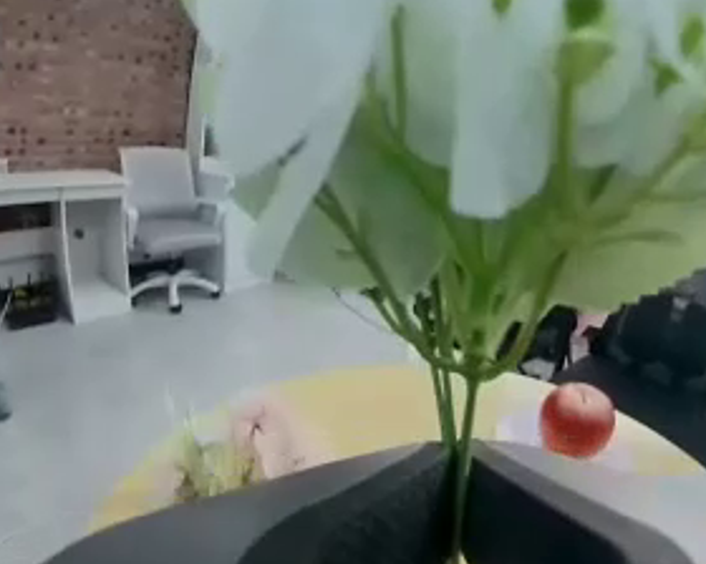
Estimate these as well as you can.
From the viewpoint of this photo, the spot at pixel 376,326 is 2287mm away.
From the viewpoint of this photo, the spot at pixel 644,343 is 1008mm away.
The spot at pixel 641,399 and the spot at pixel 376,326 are 1559mm apart.
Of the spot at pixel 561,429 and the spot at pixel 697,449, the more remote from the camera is the spot at pixel 697,449.
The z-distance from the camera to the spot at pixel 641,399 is 899mm.
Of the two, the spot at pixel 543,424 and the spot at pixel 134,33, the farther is the spot at pixel 134,33.
